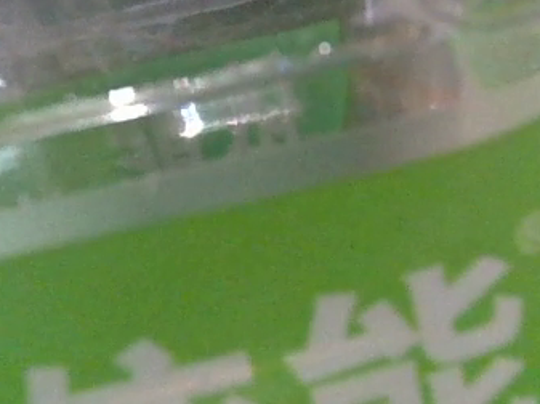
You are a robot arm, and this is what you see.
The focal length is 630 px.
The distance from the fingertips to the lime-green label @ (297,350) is 2in.
